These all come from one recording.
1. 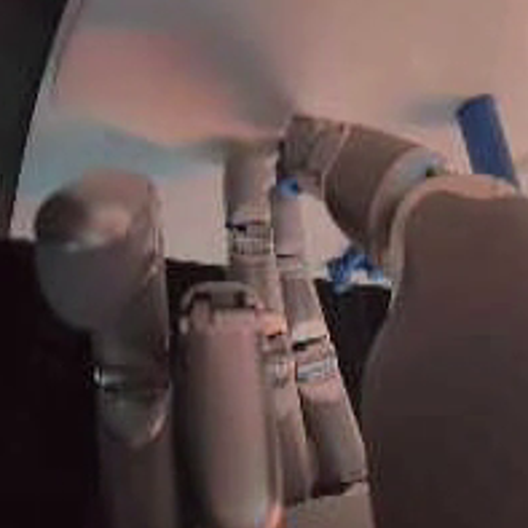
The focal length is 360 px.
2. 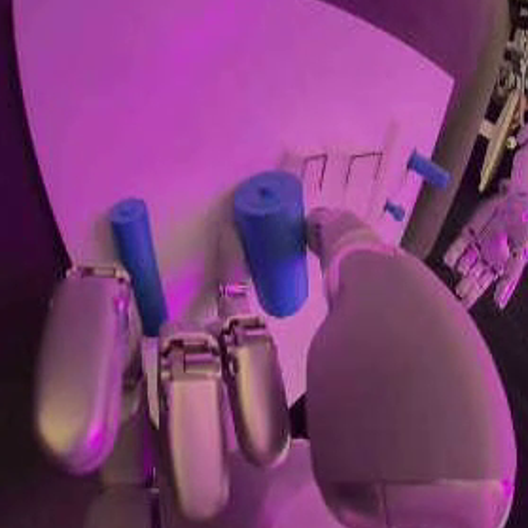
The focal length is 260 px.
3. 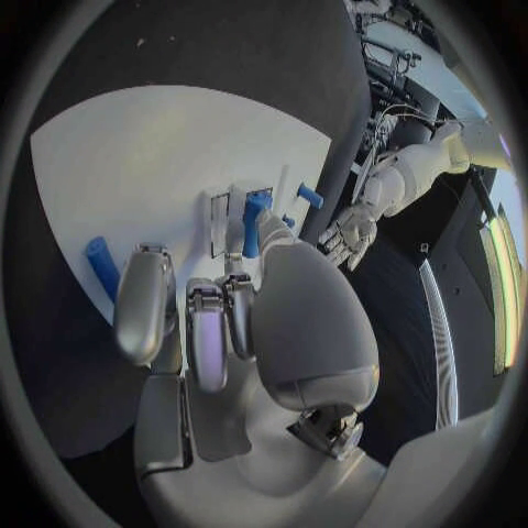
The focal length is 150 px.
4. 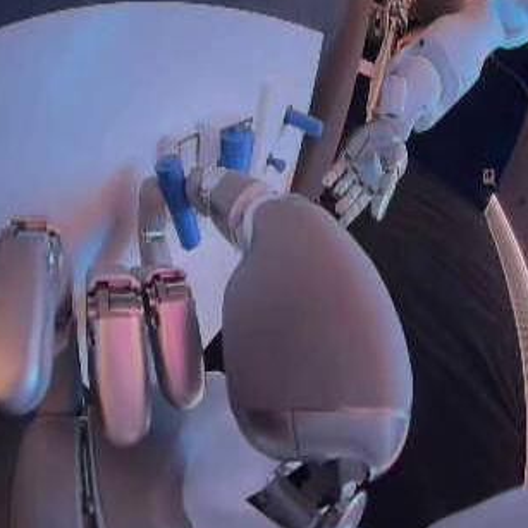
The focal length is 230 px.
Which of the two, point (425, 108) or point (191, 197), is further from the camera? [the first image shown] point (191, 197)
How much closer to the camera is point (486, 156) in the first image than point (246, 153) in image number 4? 0.059 metres
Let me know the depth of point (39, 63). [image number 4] 0.047 metres
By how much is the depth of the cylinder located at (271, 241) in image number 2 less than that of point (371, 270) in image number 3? 1.277 metres
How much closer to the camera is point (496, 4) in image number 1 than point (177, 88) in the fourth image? 0.035 metres
